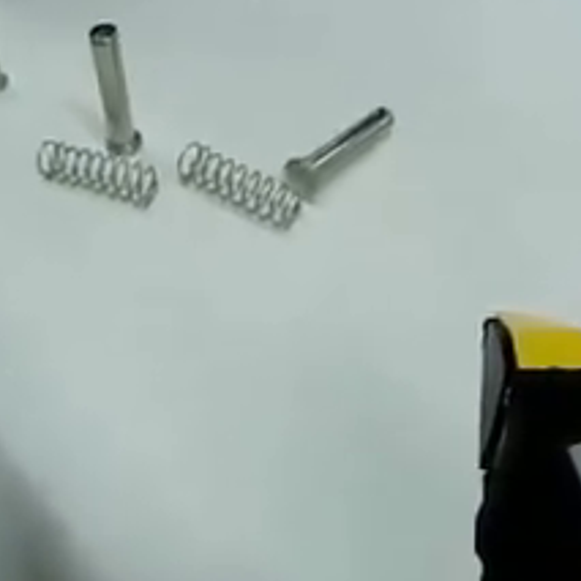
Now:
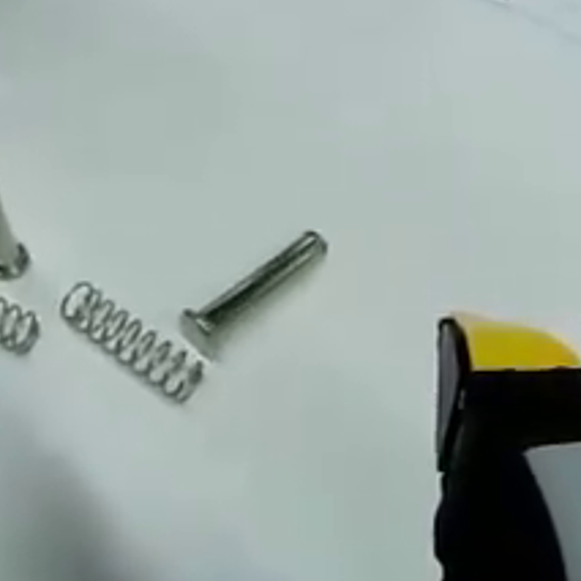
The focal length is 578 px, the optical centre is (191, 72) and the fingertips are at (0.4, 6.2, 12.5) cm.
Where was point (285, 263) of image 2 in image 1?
[363, 127]
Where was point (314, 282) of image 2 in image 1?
[387, 145]
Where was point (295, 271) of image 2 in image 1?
[372, 136]
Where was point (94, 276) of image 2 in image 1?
[202, 140]
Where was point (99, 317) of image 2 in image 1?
[211, 167]
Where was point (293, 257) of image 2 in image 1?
[370, 123]
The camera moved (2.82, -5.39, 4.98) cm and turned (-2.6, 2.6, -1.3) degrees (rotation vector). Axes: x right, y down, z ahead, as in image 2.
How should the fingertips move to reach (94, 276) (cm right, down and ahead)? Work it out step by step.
Match in image 1: (202, 140)
Lens distortion: large, but it mostly cancels out here
With the camera's turn undone = (202, 140) rotated by (2.6, -2.6, 1.3) degrees = (175, 113)
Shift in y = 113 − 276 = -163 px
Pixels from centre = 113 − 72 = 41 px
Depth = (focal length × move down − pixels from centre × move ahead) / shift = (578 × (-5.39) − 41 × 4.98) / (-163) = (-3115.42 − 204.18) / (-163) = -3319.6 / (-163) = 20.4 cm
Right of the camera ≈ -3.6 cm
Down from the camera ≈ 7.6 cm
Offset = (right, down, depth) − fingertips = (-3.6, 7.6, 20.4) − (0.4, 6.2, 12.5) = (-4.0, 1.4, 7.9) cm
Would closing now pinch that exact spot? no
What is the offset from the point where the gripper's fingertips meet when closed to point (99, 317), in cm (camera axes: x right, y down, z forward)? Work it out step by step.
Match in image 1: (211, 167)
Lens distortion: too large to triangulate
Depth ≈ 18.7 cm
Right of the camera ≈ -3.2 cm
Down from the camera ≈ 8.6 cm
Offset = (right, down, depth) − fingertips = (-3.2, 8.6, 18.7) − (0.4, 6.2, 12.5) = (-3.6, 2.4, 6.2) cm
Would closing now pinch that exact spot? no
